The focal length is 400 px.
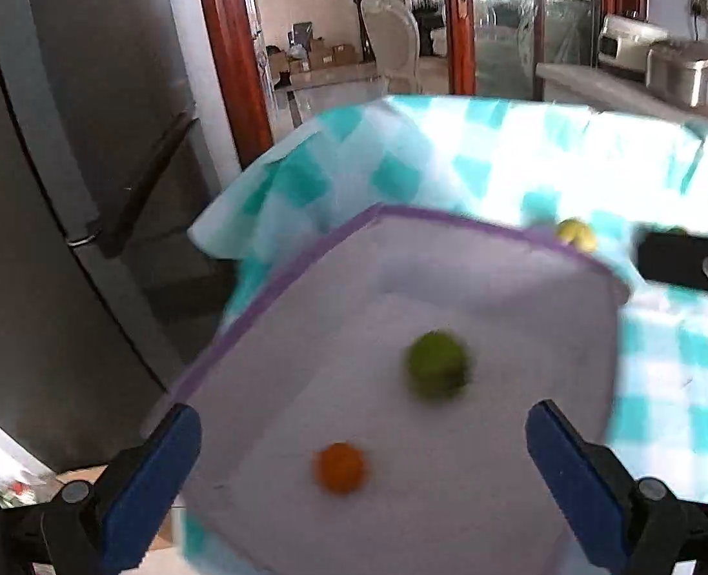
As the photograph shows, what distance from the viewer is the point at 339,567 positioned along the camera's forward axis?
23.9 cm

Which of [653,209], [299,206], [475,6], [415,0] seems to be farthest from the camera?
[415,0]

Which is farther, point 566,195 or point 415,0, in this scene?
point 415,0

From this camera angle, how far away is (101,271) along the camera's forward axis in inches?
18.67

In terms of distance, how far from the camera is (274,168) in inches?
13.77

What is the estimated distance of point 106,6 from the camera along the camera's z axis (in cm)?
43.0

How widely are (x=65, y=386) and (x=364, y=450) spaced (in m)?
0.624

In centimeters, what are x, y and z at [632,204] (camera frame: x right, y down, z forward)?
(42.5, -12.9, 49.3)

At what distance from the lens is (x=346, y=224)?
0.368 meters

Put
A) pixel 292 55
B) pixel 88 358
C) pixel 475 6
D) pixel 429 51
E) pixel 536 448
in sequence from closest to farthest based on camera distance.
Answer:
pixel 536 448, pixel 88 358, pixel 475 6, pixel 429 51, pixel 292 55

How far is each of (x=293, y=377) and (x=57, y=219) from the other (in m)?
0.378

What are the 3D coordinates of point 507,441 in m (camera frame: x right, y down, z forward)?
(0.129, 0.129, 0.299)

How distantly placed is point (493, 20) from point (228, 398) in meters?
1.604

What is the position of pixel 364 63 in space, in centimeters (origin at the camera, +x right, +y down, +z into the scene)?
(12.9, -322.9, 508.9)

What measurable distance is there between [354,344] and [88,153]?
0.412 meters

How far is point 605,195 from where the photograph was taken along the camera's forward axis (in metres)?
0.504

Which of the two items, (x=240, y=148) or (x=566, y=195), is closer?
(x=566, y=195)

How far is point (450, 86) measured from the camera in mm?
1258

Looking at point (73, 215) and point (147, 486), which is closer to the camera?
point (147, 486)

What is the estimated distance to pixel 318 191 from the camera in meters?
0.374

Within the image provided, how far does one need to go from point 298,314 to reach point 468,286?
173 millimetres

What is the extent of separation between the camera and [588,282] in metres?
0.307

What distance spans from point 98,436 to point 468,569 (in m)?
0.820
